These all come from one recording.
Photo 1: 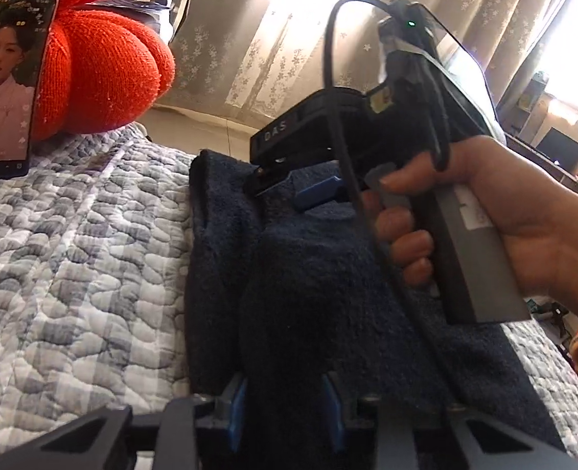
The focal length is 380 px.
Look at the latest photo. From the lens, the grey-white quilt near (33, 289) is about 17.0 cm away.
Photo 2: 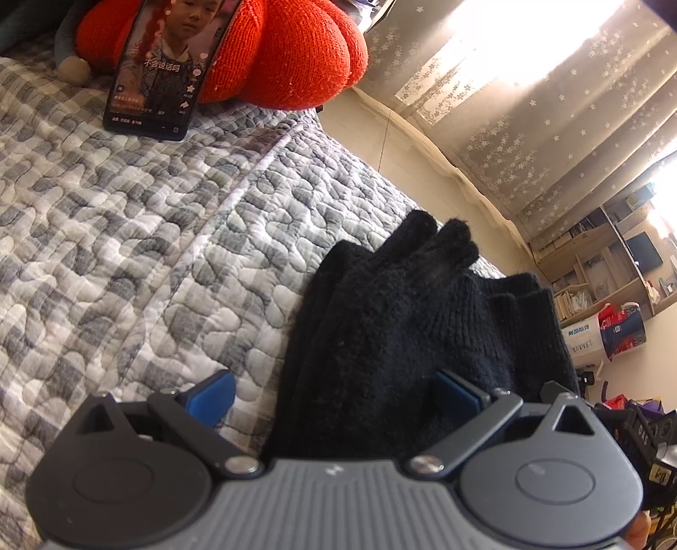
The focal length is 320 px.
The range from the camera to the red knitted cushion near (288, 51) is 20.7 cm.
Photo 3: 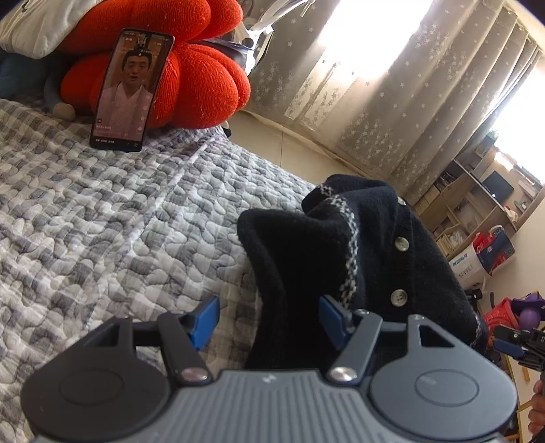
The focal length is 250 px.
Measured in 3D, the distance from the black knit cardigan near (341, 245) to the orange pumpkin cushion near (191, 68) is 32.8 cm.
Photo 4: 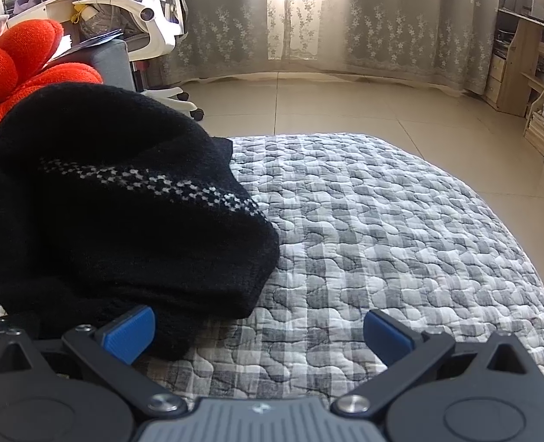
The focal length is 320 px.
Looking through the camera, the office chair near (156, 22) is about 98.7 cm away.
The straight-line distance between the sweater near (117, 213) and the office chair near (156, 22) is 113.2 cm.
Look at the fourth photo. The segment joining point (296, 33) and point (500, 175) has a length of 135.3 cm.
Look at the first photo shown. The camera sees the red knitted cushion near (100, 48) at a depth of 30.8 cm.
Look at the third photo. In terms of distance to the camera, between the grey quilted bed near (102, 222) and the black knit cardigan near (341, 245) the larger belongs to the grey quilted bed.
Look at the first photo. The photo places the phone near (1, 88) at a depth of 23.1 cm.
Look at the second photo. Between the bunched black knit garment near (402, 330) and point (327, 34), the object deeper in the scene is point (327, 34).
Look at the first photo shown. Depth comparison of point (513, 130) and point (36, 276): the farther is point (513, 130).
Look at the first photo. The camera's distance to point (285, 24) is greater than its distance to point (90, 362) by 158.8 cm.
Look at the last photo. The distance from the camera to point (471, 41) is 153.4 cm.
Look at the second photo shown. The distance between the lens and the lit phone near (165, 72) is 16.6 cm.
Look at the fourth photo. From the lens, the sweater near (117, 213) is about 19.4 cm away.
